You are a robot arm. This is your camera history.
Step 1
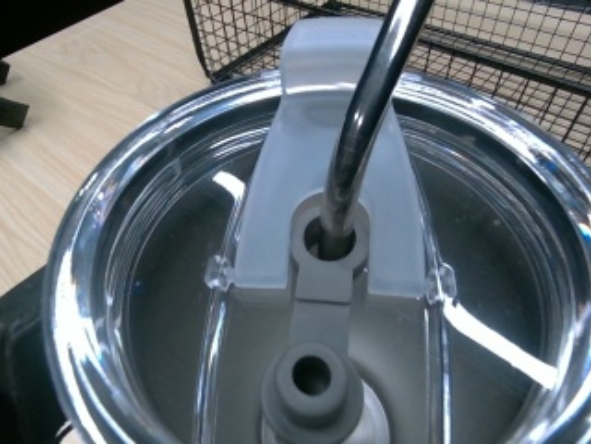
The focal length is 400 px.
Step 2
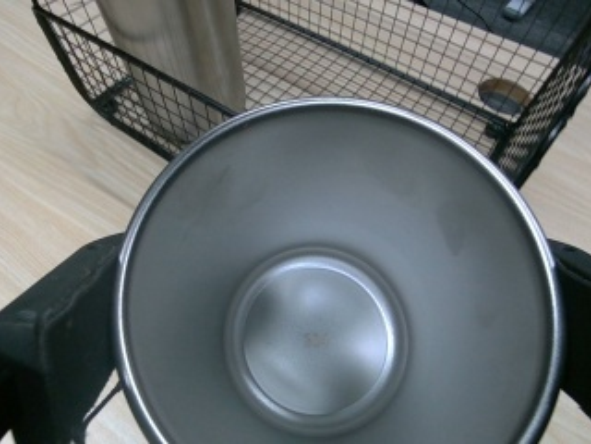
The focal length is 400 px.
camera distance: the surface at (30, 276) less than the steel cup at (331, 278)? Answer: Nope.
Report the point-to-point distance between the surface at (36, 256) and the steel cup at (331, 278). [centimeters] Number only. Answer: 27.0
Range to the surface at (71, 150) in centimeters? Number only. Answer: 33.6
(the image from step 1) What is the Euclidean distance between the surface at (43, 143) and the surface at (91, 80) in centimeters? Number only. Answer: 9.9
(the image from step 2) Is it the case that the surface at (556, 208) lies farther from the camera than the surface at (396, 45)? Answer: Nope.
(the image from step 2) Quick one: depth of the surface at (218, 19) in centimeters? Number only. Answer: 25.3
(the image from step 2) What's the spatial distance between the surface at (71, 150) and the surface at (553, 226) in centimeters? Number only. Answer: 39.5
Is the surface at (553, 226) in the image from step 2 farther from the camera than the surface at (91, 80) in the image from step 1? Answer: Nope.
